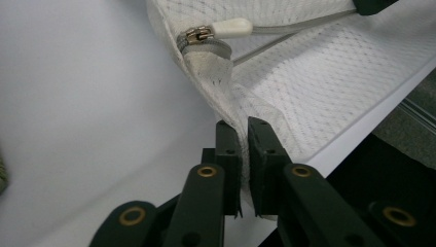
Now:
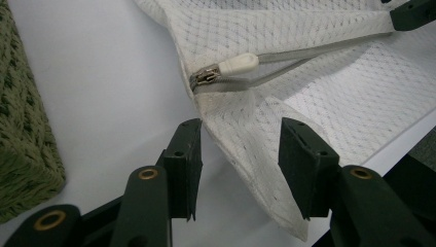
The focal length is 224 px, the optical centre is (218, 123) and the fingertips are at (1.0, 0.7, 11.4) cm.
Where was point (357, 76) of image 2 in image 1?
[322, 60]
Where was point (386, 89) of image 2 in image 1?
[349, 72]
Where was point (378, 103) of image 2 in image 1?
[341, 86]
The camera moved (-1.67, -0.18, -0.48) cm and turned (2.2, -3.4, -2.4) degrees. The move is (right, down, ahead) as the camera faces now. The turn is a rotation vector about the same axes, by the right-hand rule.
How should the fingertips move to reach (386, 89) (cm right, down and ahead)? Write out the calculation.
Same point in image 1: (349, 72)
Lens distortion: small
Corrected for the turn = (349, 72) rotated by (-2.2, 3.4, 2.4) degrees = (368, 85)
Disparity in x = 368 - 386 = -18 px
Pixels from centre = 368 - 218 = 150 px
Depth = (focal length × move right - pixels from centre × move ahead) / disparity = (224 × (-1.67) - 150 × (-0.48)) / (-18) = (-374.08 - (-72)) / (-18) = -302.08 / (-18) = 16.8 cm
Right of the camera = (x - centre x) × depth / focal length = (386 - 218) × 16.8 / 224 = 12.6 cm
Down from the camera = (y - centre y) × depth / focal length = (89 - 123) × 16.8 / 224 = -2.6 cm
From the fingertips = (right, down, depth) - fingertips = (12.6, -2.6, 16.8) - (1.0, 0.7, 11.4) = (11.6, -3.3, 5.4) cm
Is that point where the fingertips would close? no
